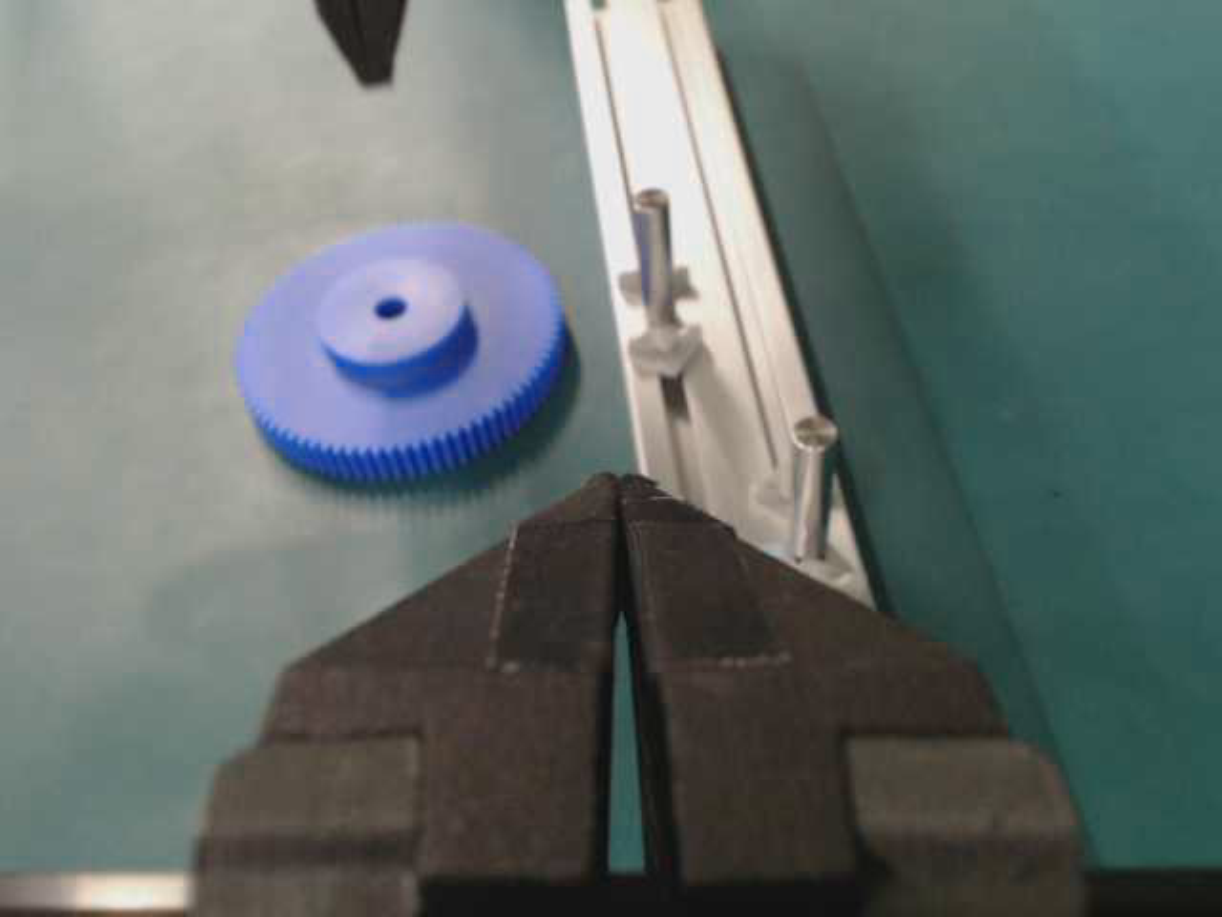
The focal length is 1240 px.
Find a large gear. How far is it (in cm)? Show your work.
Position in the image: (405, 348)
Edge pixels: (243, 392), (562, 312)
Span in pixels = √((562 - 243)² + (392 - 312)²) = 329 px
True span ≈ 12.1 cm
Depth = focal length × true span / span in pixels = 1240 × 12.1 / 329 = 45.6 cm
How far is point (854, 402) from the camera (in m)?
0.45
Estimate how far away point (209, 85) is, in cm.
62.4
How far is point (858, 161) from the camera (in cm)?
53.7
